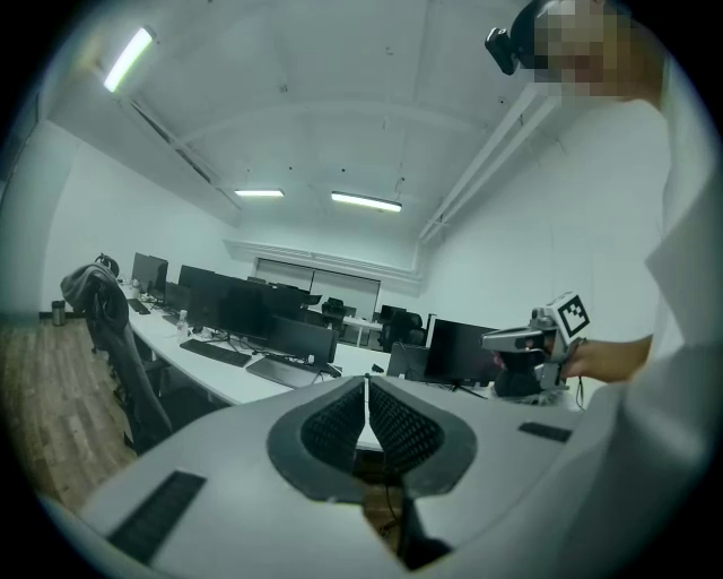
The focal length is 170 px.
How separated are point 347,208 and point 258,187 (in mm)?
2307

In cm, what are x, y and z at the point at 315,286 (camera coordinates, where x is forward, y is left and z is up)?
(435.0, 122.8, 5.2)

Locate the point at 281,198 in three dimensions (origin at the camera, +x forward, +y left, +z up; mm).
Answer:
(3828, 2071, 2311)

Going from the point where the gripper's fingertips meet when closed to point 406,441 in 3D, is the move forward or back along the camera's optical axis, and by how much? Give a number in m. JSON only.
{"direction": "back", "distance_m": 0.047}

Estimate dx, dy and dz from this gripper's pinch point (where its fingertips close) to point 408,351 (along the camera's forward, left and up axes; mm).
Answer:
(953, -291, -358)

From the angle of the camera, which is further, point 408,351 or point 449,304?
point 449,304

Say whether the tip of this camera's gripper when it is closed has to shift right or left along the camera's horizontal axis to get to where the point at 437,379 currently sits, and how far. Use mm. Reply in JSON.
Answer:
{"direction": "right", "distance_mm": 469}

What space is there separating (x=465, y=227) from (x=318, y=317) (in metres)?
2.559

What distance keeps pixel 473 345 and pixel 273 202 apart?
5.163 m

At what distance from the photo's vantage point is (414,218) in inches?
146.51

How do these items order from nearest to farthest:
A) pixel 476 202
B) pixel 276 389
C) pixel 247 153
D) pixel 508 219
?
pixel 276 389 < pixel 508 219 < pixel 476 202 < pixel 247 153

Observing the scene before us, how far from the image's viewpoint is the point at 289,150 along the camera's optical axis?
237.4 cm

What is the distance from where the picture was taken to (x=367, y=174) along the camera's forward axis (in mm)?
2739

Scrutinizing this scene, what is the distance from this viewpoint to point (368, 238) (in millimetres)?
3980

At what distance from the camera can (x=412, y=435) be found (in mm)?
60

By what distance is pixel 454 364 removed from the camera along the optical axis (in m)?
0.965

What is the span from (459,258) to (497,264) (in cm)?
93.5

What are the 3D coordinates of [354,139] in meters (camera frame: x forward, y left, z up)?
(2.065, 0.129, 2.226)

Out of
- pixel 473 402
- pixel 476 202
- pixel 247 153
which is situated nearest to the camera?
pixel 473 402

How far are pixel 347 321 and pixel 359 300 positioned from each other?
88.8 centimetres

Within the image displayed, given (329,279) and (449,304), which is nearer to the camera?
(449,304)

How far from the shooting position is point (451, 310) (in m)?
2.389

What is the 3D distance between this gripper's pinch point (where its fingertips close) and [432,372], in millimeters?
1044

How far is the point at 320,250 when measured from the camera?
402.8 cm

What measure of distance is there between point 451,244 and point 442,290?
2.767ft

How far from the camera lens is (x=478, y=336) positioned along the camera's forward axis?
3.251ft
